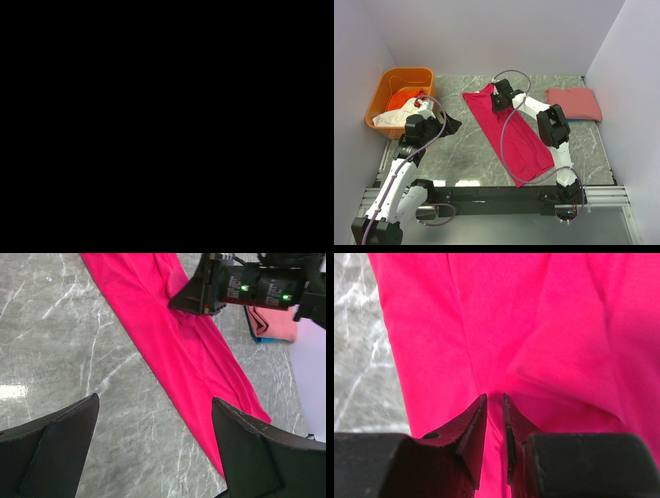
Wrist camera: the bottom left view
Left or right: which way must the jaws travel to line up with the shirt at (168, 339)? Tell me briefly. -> right
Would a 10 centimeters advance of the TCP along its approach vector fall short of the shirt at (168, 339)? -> Yes
